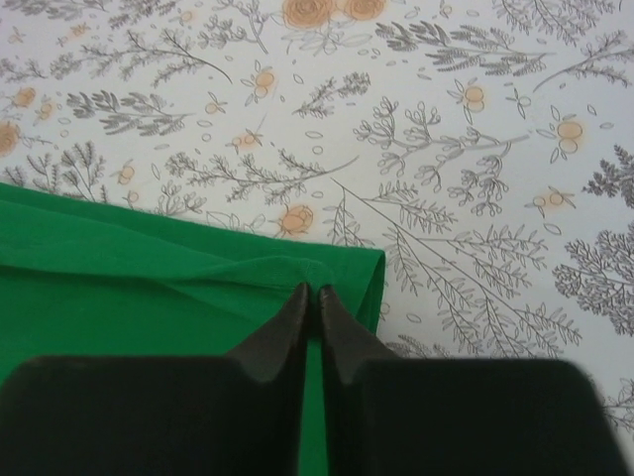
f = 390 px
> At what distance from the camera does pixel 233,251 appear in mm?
About 238 millimeters
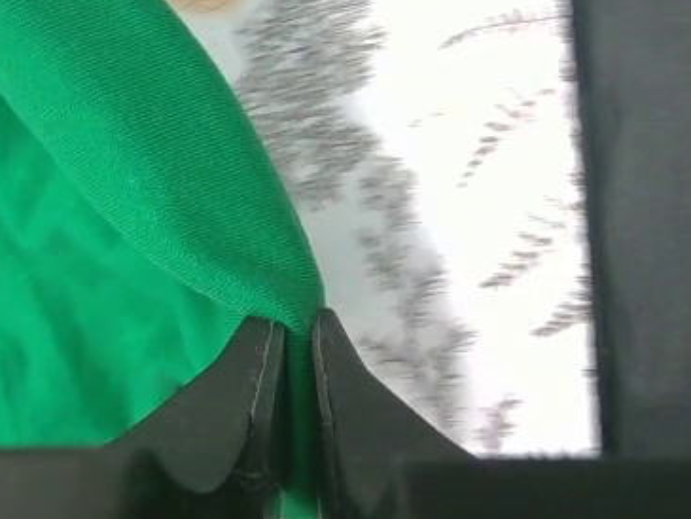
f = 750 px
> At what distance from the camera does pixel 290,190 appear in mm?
About 232 millimeters
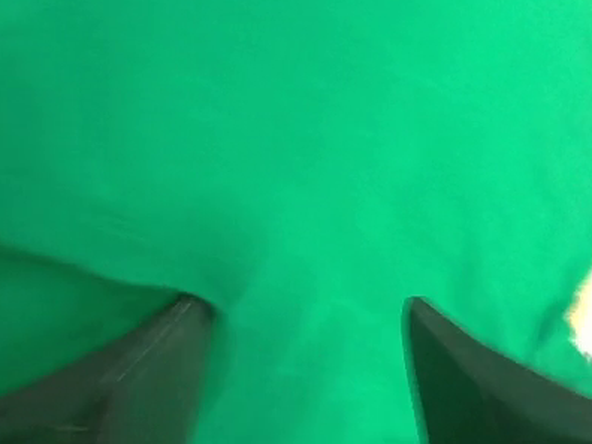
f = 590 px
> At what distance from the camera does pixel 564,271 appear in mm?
About 275 millimeters
